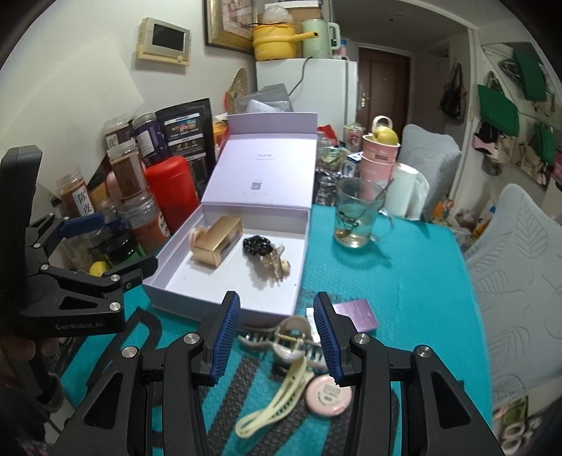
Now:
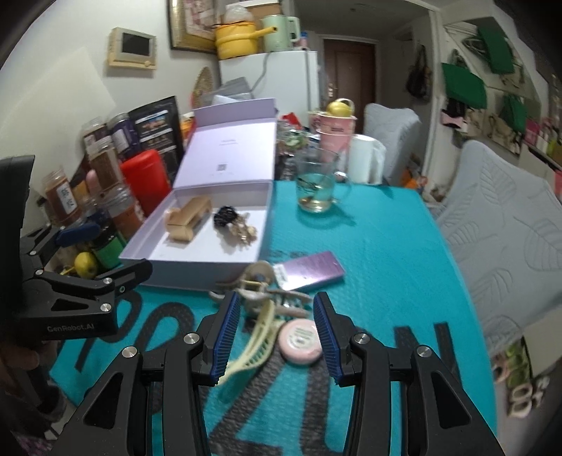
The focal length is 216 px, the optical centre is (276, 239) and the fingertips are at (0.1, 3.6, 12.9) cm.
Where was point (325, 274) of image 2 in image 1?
[359, 326]
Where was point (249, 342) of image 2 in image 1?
[277, 394]
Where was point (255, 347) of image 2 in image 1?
[283, 400]
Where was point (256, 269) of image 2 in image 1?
[292, 323]
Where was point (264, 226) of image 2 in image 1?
[300, 264]
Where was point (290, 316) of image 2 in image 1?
[319, 368]
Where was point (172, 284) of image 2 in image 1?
[195, 316]
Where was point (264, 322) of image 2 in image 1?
[294, 377]
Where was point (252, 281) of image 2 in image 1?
[287, 336]
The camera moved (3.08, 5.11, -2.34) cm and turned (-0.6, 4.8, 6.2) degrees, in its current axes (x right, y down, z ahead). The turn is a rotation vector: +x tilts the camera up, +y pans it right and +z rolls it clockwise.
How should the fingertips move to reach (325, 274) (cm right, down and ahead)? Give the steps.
In image 1: (359, 326)
Lens distortion: too large to triangulate
Depth by eye ≈ 27.7 cm
Right of the camera ≈ 6.4 cm
Down from the camera ≈ 4.7 cm
From the fingertips = (right, down, depth) − fingertips = (6.4, 4.7, 27.7) − (0.1, 3.6, 12.9) = (6.3, 1.1, 14.8) cm
If I closed now, would that point be between the fingertips? no
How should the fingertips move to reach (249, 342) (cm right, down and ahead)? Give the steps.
In image 1: (277, 394)
Lens distortion: too large to triangulate
Depth by eye ≈ 20.9 cm
Right of the camera ≈ -2.9 cm
Down from the camera ≈ 11.0 cm
From the fingertips = (right, down, depth) − fingertips = (-2.9, 11.0, 20.9) − (0.1, 3.6, 12.9) = (-3.0, 7.4, 8.0) cm
If I closed now, would that point be between the fingertips? no
